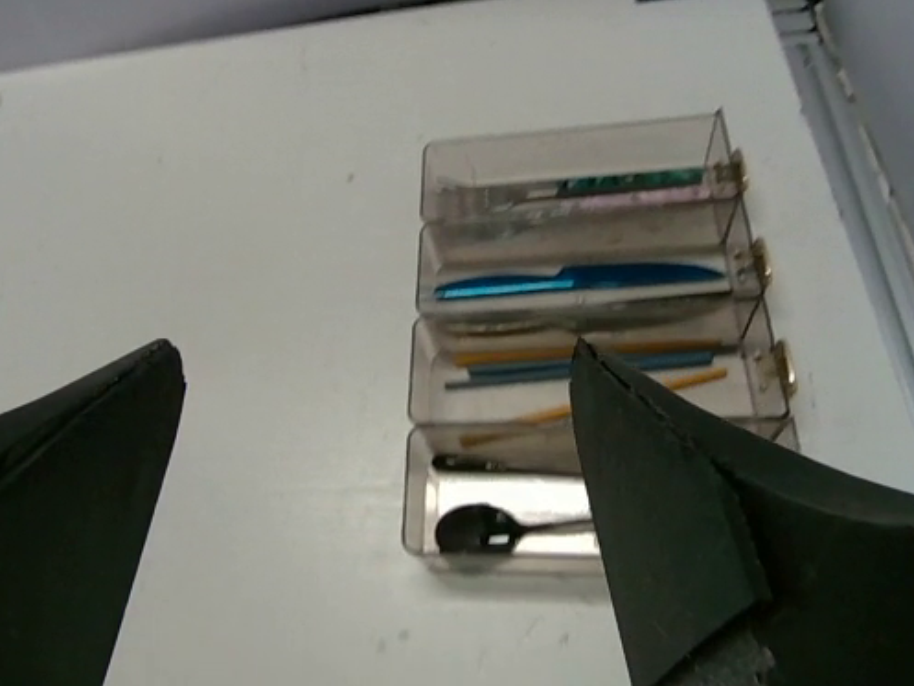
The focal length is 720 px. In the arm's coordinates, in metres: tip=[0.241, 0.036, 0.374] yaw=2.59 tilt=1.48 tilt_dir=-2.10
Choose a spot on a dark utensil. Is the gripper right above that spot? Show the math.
Dark utensil: pixel (475, 526)
Spot straight below the gripper: (522, 621)
Gap right in the picture ≈ -0.024 m
Gap up in the picture ≈ 0.053 m
Picture right, in the arm's axes = (cos(yaw), sin(yaw)) = (cos(2.59), sin(2.59)) = (-0.852, 0.524)
Picture up, in the arm's axes = (-sin(yaw), cos(yaw)) = (-0.524, -0.852)
Move = gap right × picture right + gap up × picture up = -0.024 × (-0.852, 0.524) + 0.053 × (-0.524, -0.852) = (-0.007, -0.058) m
Target = tip + move = (0.241, 0.036) + (-0.007, -0.058) = (0.234, -0.022) m
Length of the move = √((-0.007)² + (-0.058)²) = 0.058 m
Lined up (within 0.02 m)? 0.058 ≥ 0.02, so no
